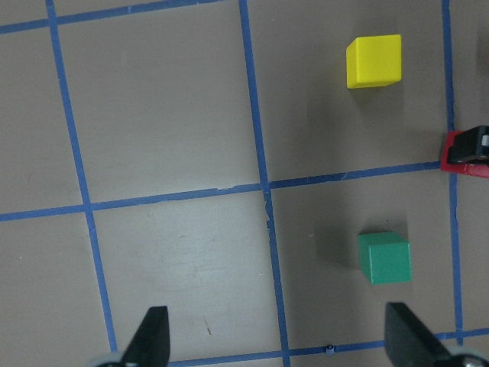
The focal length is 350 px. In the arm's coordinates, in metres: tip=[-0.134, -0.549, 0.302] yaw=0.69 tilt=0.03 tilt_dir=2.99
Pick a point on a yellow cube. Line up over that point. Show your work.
Yellow cube: pixel (372, 56)
Spot straight below the gripper: (262, 207)
Error right in the picture ~ 0.123 m
Error up in the picture ~ 0.174 m
Picture right, in the arm's axes = (cos(yaw), sin(yaw)) = (cos(0.69), sin(0.69)) = (0.771, 0.637)
Picture up, in the arm's axes = (-sin(yaw), cos(yaw)) = (-0.637, 0.771)
Move = error right * picture right + error up * picture up = 0.123 * (0.771, 0.637) + 0.174 * (-0.637, 0.771) = (-0.016, 0.213) m
New position = tip + move = (-0.134, -0.549) + (-0.016, 0.213) = (-0.150, -0.336) m
Length of the move = sqrt((-0.016)**2 + 0.213**2) = 0.214 m
Lined up before the move (within 0.02 m)? 0.214 >= 0.02, so no
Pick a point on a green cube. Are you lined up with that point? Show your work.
Green cube: pixel (384, 252)
Spot straight below the gripper: (262, 207)
Error right in the picture ~ 0.143 m
Error up in the picture ~ -0.050 m
Picture right, in the arm's axes = (cos(yaw), sin(yaw)) = (cos(0.69), sin(0.69)) = (0.771, 0.637)
Picture up, in the arm's axes = (-sin(yaw), cos(yaw)) = (-0.637, 0.771)
Move = error right * picture right + error up * picture up = 0.143 * (0.771, 0.637) + (-0.050) * (-0.637, 0.771) = (0.142, 0.053) m
New position = tip + move = (-0.134, -0.549) + (0.142, 0.053) = (0.008, -0.496) m
Length of the move = sqrt(0.142**2 + 0.053**2) = 0.152 m
Lined up (within 0.02 m)? 0.152 >= 0.02, so no
